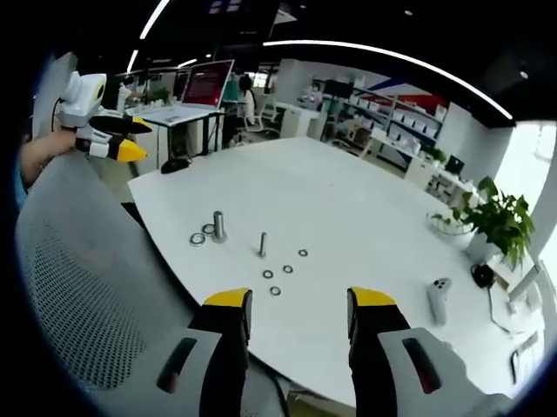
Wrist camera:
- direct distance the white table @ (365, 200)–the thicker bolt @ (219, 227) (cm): 52.5
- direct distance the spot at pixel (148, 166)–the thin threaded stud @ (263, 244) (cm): 205.9
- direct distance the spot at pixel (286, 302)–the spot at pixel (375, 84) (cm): 571.0
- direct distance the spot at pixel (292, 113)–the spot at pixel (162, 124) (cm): 330.9
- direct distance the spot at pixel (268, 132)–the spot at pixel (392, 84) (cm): 372.3
